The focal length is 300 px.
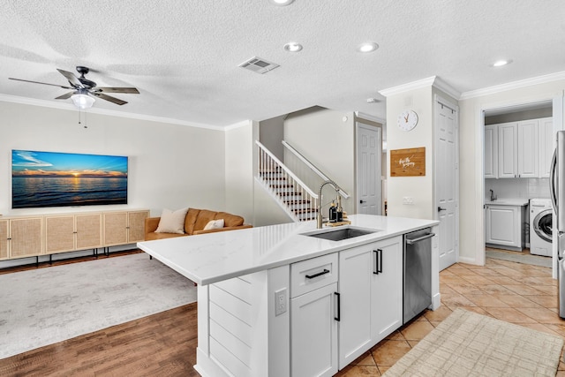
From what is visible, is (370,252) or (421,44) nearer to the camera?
(370,252)

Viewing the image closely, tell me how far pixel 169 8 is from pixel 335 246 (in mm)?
2164

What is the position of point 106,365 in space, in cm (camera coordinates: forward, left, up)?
(203, 121, -122)

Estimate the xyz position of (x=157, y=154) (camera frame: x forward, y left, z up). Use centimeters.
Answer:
(609, 257, 69)

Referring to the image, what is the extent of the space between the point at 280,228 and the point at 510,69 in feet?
11.0

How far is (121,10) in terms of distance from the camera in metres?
2.30

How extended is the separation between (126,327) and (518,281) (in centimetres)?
437

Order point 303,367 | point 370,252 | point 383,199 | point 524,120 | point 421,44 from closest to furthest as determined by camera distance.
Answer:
point 303,367, point 370,252, point 421,44, point 524,120, point 383,199

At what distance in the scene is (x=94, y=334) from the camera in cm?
247

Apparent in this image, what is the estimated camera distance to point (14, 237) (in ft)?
14.4

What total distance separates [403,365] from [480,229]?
10.2ft

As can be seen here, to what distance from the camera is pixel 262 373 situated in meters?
1.43

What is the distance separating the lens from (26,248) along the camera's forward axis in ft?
14.6

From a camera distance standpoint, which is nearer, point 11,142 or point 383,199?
point 11,142

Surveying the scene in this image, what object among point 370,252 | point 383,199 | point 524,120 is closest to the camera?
point 370,252

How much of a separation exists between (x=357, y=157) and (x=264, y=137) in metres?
2.59

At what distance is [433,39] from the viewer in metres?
2.74

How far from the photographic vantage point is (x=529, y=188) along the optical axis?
5301 mm

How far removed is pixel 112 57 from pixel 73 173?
9.57 feet

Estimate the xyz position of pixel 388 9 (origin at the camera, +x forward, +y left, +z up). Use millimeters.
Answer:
(2281, -820, 1382)

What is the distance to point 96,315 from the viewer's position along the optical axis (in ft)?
9.21

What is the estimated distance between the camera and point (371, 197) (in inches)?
243

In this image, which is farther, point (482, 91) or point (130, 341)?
point (482, 91)
